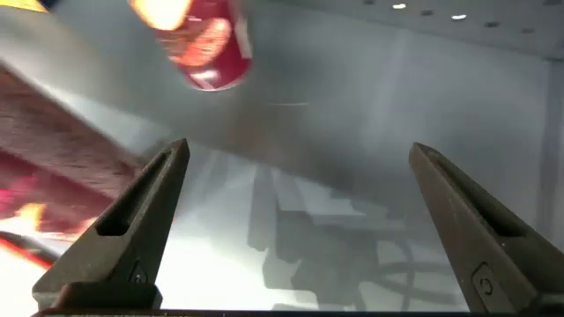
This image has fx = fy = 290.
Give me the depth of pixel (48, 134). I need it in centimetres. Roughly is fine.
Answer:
approximately 13 centimetres
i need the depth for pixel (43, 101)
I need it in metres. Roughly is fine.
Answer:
approximately 0.13 metres
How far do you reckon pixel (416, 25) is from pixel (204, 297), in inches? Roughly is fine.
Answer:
approximately 11 inches
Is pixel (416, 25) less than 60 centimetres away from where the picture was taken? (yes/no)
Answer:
yes
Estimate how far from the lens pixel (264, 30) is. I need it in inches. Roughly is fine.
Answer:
approximately 11 inches
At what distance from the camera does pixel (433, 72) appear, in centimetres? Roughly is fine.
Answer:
approximately 25 centimetres
